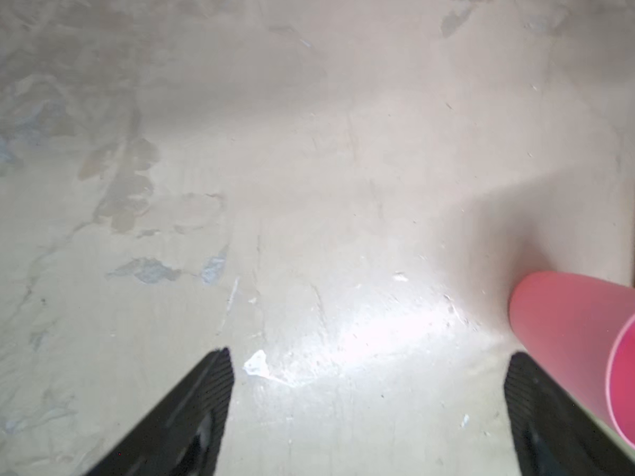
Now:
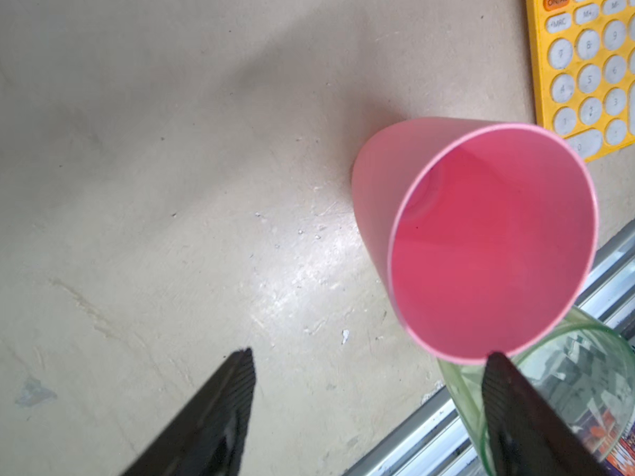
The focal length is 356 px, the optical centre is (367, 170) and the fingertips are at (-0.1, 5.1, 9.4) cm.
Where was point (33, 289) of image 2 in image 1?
[299, 287]
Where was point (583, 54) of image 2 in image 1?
out of view
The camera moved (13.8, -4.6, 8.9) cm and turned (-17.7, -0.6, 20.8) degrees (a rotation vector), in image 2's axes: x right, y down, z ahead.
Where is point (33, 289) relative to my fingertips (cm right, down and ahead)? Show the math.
In image 1: (299, 287)
Lens distortion: small
With the camera's turn undone = (299, 287) rotated by (17.7, 0.6, -20.8) degrees = (331, 190)
Parallax in x = 331 - 33 = 298 px
Pixels from centre = 331 - 367 = -36 px
Depth = (focal length * move right - pixels from centre * move ahead) / parallax = (356 * 13.8 - (-36) * 8.9) / 298 = (4912.8 - (-320.4)) / 298 = 5233.2 / 298 = 17.6 cm
Right of the camera ~ -16.6 cm
Down from the camera ~ 5.6 cm
Offset = (right, down, depth) - fingertips = (-16.6, 5.6, 17.6) - (-0.1, 5.1, 9.4) = (-16.5, 0.5, 8.2) cm
Between the fingers? no
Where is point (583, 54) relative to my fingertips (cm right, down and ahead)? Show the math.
In image 1: out of view, so can't triangulate
Estimated depth ~ 21.3 cm
Right of the camera ~ 13.1 cm
Down from the camera ~ -6.5 cm
Offset = (right, down, depth) - fingertips = (13.1, -6.5, 21.3) - (-0.1, 5.1, 9.4) = (13.2, -11.6, 11.9) cm
Between the fingers? no
